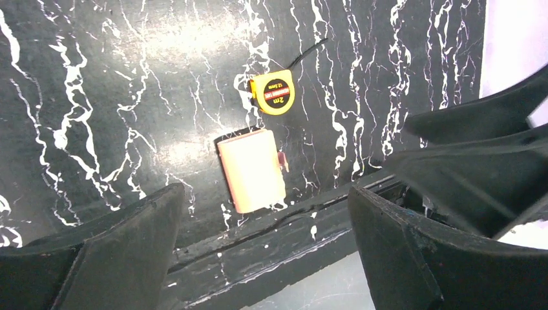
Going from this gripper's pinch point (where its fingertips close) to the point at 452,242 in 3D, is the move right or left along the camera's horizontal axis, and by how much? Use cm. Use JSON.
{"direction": "right", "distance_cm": 5.0}

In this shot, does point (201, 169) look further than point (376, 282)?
Yes

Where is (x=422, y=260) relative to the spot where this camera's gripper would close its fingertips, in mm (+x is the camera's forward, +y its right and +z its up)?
(-70, 46, -12)

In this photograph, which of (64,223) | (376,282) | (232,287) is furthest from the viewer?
(232,287)

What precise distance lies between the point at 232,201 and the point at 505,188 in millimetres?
314

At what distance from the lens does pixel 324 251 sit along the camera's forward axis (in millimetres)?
507

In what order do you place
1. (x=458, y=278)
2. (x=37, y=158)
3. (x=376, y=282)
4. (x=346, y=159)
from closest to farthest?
1. (x=458, y=278)
2. (x=376, y=282)
3. (x=37, y=158)
4. (x=346, y=159)

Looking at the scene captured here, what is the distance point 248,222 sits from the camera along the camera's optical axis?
429 mm

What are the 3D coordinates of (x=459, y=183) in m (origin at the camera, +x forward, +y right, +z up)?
(0.177, 0.122, -0.017)

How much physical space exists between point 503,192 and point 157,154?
0.335 meters

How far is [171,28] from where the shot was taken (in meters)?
0.322

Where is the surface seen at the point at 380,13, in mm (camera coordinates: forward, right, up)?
(440, 177, 229)

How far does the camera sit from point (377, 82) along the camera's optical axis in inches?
18.49

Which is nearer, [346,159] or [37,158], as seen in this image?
[37,158]

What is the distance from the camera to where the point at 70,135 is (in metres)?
0.305

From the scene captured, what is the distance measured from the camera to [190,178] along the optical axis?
1.224 ft

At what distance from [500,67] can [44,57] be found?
2.623 feet

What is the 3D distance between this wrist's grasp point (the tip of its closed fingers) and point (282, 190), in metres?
0.270

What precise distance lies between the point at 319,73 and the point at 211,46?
165 mm

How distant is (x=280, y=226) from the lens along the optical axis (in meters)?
0.458

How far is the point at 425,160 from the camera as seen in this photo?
0.603 ft

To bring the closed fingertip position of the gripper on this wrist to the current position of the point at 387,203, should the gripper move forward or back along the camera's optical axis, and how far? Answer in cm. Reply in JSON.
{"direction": "back", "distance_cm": 3.6}

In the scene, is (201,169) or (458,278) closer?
(458,278)

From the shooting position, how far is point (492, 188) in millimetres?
168

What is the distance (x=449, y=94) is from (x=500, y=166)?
473mm

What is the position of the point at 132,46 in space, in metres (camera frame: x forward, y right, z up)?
(0.310, -0.152, 0.124)

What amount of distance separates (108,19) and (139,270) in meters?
0.298
